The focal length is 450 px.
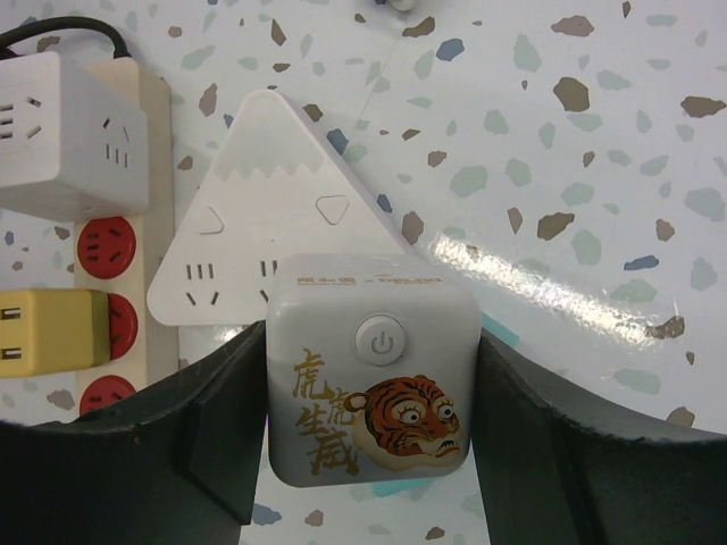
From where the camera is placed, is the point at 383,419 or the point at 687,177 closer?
the point at 383,419

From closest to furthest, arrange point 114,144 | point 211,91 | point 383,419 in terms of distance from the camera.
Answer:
point 383,419
point 114,144
point 211,91

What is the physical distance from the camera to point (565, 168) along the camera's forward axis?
23.3 cm

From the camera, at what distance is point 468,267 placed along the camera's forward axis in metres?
0.238

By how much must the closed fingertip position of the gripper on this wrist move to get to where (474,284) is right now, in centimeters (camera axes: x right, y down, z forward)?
(5.5, -1.5, 8.8)

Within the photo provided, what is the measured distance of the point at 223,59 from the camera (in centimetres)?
27.7

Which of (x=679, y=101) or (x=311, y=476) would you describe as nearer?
(x=311, y=476)

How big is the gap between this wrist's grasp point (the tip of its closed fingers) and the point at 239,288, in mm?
103

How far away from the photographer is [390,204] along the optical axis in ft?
0.817

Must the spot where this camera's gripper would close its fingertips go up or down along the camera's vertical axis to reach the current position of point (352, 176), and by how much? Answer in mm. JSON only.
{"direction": "up", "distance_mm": 69}

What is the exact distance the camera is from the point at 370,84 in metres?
0.257

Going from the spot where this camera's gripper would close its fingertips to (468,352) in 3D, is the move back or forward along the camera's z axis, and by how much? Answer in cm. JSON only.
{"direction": "back", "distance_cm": 3.1}

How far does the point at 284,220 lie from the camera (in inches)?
8.60

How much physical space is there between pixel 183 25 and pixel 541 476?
0.325 metres

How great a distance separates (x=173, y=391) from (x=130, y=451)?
0.028 m

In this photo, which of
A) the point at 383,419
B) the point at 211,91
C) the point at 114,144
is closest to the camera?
the point at 383,419

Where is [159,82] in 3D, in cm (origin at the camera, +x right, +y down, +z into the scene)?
(-13.1, -12.2, 27.3)

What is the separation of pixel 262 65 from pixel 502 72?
14.2cm

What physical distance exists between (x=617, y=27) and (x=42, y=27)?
0.347 m

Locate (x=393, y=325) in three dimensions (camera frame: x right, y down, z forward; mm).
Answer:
(5, 11, 111)

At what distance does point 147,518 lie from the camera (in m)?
0.068

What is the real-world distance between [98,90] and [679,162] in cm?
28.8

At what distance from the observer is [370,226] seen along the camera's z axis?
8.32 inches

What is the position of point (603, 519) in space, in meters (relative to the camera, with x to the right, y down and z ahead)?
(0.032, 0.033, 0.061)

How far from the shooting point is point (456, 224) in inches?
9.50

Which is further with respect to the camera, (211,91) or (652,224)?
(211,91)

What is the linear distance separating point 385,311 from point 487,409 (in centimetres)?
3.6
